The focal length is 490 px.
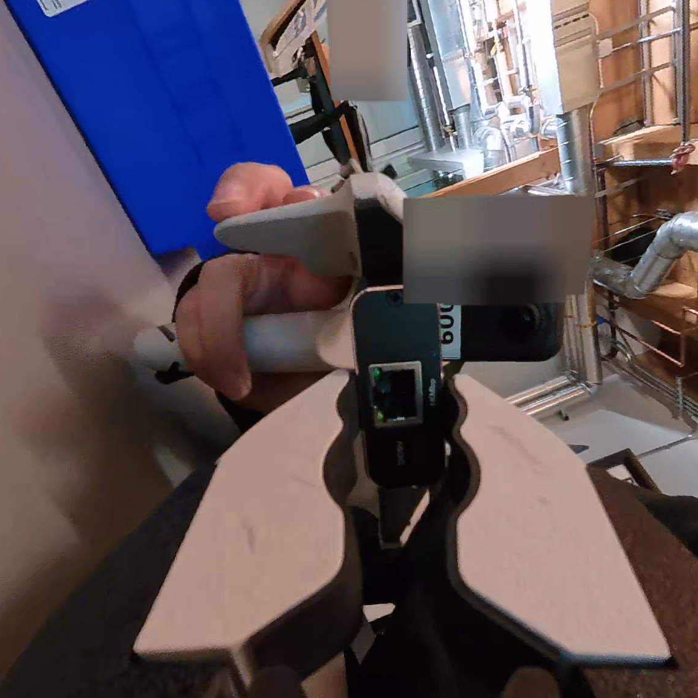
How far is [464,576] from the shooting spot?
66 millimetres

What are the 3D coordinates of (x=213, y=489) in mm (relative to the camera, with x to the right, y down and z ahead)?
(-23, 26, 87)

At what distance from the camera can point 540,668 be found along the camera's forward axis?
53mm

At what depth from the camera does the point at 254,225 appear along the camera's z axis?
0.16m

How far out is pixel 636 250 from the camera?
3797mm

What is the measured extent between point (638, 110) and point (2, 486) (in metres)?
4.80

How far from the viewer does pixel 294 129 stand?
287.4 centimetres

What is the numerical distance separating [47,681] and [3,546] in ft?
0.28

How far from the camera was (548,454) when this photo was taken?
89mm

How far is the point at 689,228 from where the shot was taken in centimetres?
259.2

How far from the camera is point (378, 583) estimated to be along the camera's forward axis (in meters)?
0.39

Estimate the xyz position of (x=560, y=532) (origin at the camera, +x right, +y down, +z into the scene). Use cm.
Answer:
(3.4, 3.0, 7.2)

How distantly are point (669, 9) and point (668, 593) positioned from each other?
168.59 inches

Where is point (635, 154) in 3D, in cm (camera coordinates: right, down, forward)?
(207.7, -135.1, 353.8)

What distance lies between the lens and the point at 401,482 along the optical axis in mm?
129
